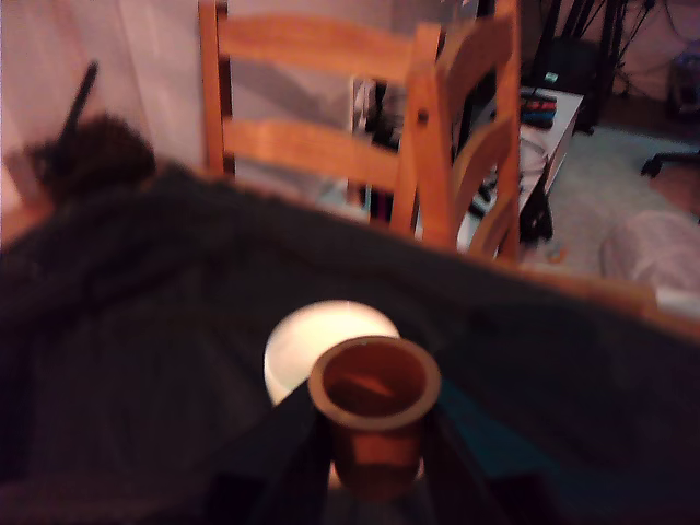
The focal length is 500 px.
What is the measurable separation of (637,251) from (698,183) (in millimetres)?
1046

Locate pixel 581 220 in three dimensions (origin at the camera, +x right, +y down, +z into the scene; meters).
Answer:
(0.833, -0.152, 1.789)

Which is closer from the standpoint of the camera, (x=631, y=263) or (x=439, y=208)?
(x=439, y=208)

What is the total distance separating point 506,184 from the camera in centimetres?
86.8

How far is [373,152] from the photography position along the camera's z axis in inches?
28.38

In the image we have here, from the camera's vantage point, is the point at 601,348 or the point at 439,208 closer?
the point at 601,348

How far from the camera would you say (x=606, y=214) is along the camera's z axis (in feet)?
5.981

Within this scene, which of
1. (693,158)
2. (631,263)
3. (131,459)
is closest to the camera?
(131,459)

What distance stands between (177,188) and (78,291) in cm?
22.3

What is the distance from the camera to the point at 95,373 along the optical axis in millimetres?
422

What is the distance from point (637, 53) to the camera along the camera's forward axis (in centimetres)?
259.4

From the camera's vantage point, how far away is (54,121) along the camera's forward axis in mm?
671

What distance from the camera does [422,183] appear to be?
66.5 cm

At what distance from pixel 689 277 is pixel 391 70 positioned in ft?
2.839

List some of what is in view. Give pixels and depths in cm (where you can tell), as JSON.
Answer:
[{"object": "copper-brown coffee capsule", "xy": [374, 407]}, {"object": "coffee cup", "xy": [318, 338], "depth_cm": 34.5}]

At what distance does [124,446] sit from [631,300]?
54.2cm

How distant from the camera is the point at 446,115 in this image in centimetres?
63.2

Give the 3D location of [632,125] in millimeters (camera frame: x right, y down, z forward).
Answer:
(1405, -682, 2474)
